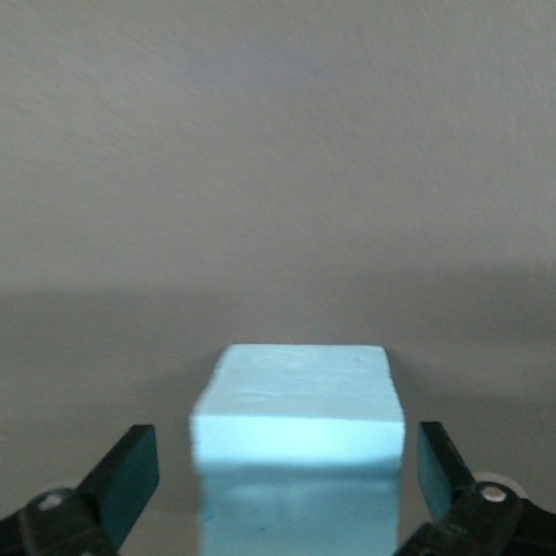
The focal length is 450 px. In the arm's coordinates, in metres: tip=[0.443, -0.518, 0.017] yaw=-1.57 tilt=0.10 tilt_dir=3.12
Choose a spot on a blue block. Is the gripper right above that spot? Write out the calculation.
Blue block: pixel (297, 446)
Going straight down, the gripper lands at: (289, 452)
Offset right in the image: about 0.004 m
Offset up in the image: about 0.017 m
Image right, in the arm's axes = (cos(yaw), sin(yaw)) = (cos(-1.57), sin(-1.57)) = (0.001, -1.000)
Image up, in the arm's axes = (-sin(yaw), cos(yaw)) = (1.000, 0.001)
Move = offset right * image right + offset up * image up = 0.004 * (0.001, -1.000) + 0.017 * (1.000, 0.001) = (0.017, -0.004) m
Goal = tip + move = (0.443, -0.518) + (0.017, -0.004) = (0.460, -0.522) m
Length of the move = sqrt(0.017^2 + (-0.004)^2) = 0.017 m
Lined up (within 0.02 m)? 0.017 < 0.02, so yes
